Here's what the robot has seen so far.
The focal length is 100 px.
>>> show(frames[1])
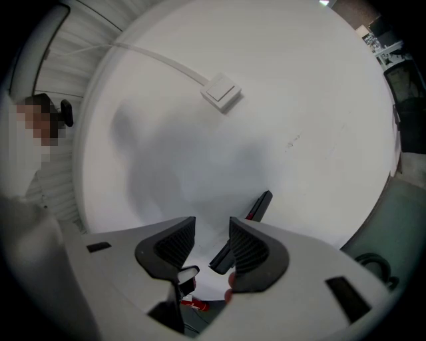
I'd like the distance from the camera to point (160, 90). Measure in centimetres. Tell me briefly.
29.9 centimetres or so.
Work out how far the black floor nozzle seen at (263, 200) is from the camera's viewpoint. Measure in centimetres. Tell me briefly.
Around 27.2 centimetres.
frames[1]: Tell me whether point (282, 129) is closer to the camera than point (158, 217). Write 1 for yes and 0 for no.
1
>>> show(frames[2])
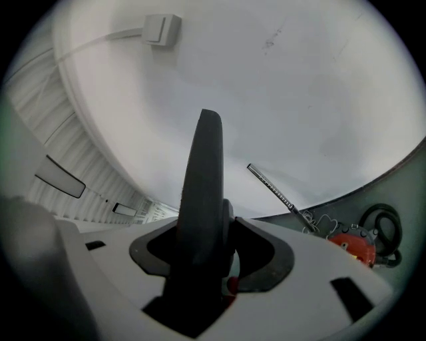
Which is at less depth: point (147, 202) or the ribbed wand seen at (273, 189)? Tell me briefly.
The closer one is the ribbed wand seen at (273, 189).
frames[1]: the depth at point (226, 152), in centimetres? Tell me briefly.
The camera is 31.1 centimetres from point (226, 152).
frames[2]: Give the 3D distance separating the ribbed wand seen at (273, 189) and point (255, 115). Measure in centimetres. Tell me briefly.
Looks like 35.9 centimetres.
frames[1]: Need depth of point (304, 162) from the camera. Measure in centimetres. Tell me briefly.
Approximately 27.1 centimetres.
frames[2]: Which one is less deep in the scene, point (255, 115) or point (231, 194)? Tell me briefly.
Point (255, 115) is in front.
